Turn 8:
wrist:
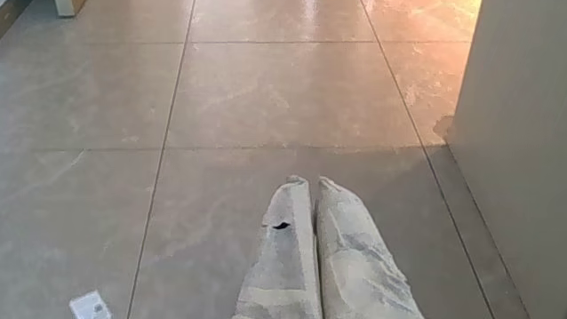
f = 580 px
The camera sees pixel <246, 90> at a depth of 5.3 ft.
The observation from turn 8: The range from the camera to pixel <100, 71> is 5.6 ft.
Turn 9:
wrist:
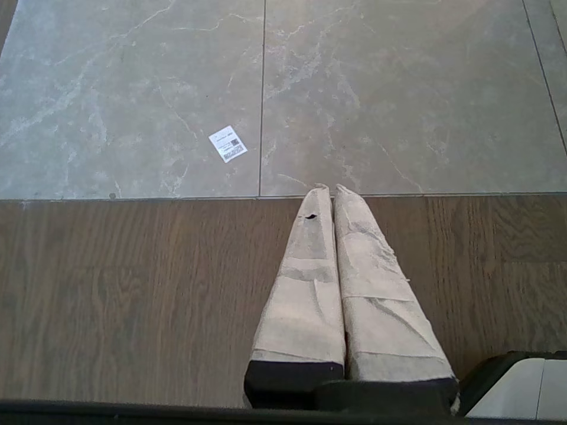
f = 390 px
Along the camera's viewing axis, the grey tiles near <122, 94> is 2.8 ft out.
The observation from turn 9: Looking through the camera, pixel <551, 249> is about 2.3 ft away.
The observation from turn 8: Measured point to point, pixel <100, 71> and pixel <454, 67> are 3.4 ft apart.
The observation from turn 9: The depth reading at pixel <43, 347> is 2.2 ft.
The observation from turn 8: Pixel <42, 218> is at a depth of 3.8 ft.
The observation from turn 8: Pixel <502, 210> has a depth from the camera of 3.6 ft.
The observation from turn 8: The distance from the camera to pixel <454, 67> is 5.8 ft.
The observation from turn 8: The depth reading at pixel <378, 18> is 6.9 ft.
